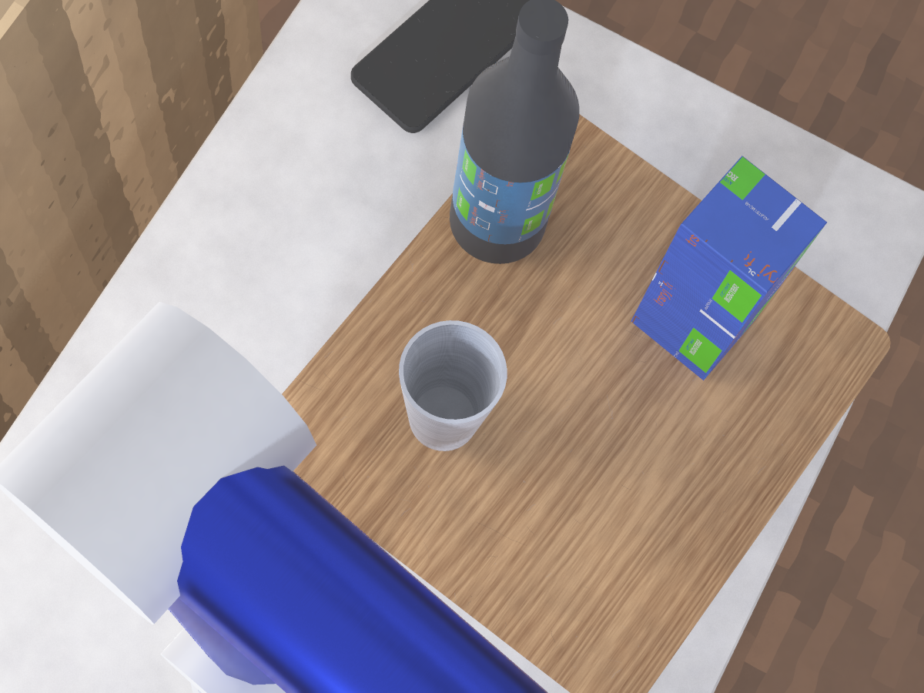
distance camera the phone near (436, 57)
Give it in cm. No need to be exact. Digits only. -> 125
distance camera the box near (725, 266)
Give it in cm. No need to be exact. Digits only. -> 102
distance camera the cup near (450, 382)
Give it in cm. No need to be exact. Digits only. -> 116
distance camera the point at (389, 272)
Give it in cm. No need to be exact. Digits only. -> 120
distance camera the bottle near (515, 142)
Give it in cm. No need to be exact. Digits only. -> 102
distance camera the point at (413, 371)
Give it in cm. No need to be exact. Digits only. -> 110
